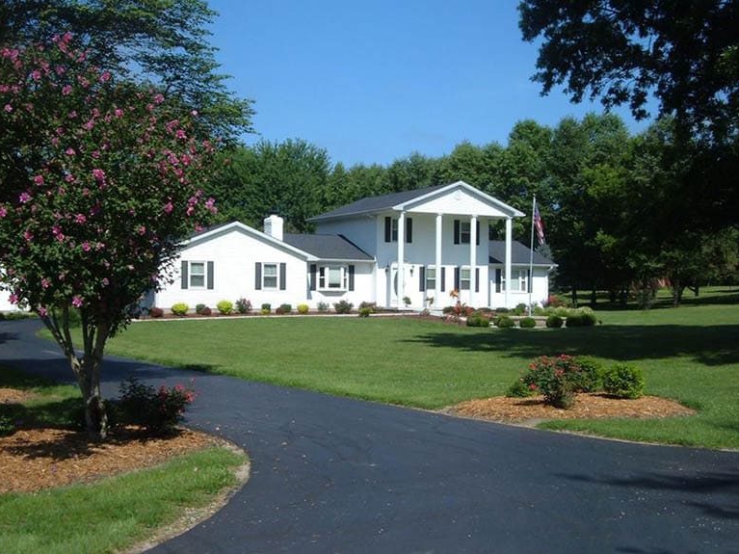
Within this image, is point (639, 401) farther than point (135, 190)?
Yes

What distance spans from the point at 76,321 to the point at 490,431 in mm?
22033

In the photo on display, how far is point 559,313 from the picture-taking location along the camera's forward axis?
39.2 m

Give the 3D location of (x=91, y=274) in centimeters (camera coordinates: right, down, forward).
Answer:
(-298, -3, 873)

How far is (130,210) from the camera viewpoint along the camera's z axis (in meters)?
8.76

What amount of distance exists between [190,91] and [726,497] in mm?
13252

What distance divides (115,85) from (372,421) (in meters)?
5.95

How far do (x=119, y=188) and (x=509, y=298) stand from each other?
43.6 meters

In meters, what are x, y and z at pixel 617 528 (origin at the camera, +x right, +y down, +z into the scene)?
(2.02, 2.05, 6.72)

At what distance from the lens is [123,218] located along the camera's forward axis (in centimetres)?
890

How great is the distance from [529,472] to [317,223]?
4719 centimetres

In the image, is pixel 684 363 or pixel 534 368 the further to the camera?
pixel 684 363

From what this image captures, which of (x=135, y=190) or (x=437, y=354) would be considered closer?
(x=135, y=190)

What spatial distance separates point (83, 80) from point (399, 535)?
6.50 metres

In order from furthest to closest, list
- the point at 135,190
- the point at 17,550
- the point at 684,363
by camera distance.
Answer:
1. the point at 684,363
2. the point at 135,190
3. the point at 17,550

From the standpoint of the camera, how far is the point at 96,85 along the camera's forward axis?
10.2 metres

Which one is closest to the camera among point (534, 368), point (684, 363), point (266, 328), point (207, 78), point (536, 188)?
point (534, 368)

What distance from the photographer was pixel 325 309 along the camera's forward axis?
45.0m

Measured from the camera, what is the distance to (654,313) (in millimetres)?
48073

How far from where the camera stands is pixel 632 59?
73.4 ft

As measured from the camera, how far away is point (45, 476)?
887cm

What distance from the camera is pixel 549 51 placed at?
75.1 feet

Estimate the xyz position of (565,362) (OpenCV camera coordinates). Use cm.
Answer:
(315, 138, 1323)
